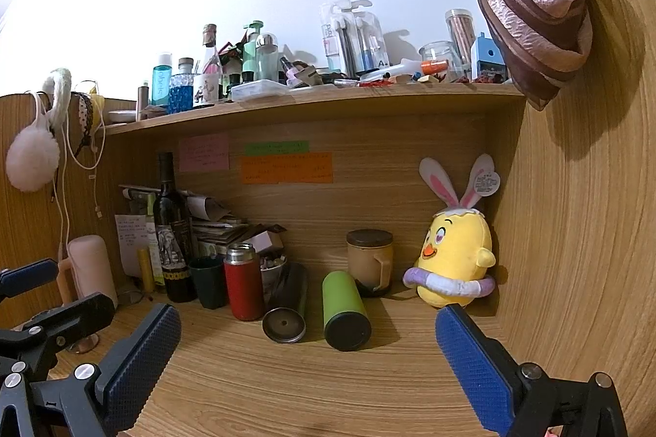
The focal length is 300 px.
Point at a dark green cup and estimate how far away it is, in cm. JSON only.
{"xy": [206, 272], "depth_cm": 51.1}
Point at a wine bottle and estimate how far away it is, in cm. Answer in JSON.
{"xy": [171, 214], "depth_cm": 52.8}
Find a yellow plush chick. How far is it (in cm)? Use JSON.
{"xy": [458, 243], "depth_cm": 44.1}
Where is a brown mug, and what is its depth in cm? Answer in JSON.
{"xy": [371, 254], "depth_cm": 53.5}
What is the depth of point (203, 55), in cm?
46.6
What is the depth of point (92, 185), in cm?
52.1
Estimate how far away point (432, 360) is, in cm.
36.0
